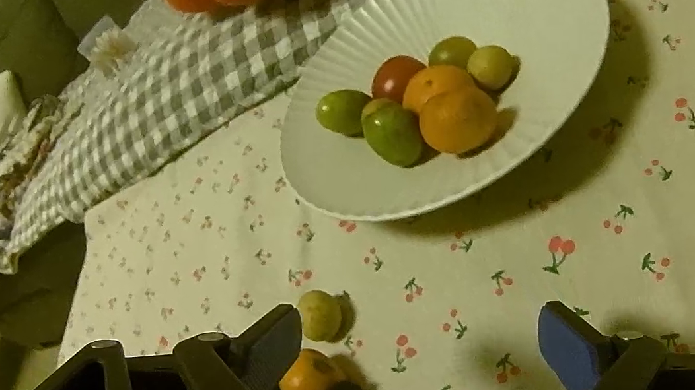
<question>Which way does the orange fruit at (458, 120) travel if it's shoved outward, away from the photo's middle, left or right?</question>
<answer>right</answer>
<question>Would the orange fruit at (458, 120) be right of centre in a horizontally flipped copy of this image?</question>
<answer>no</answer>
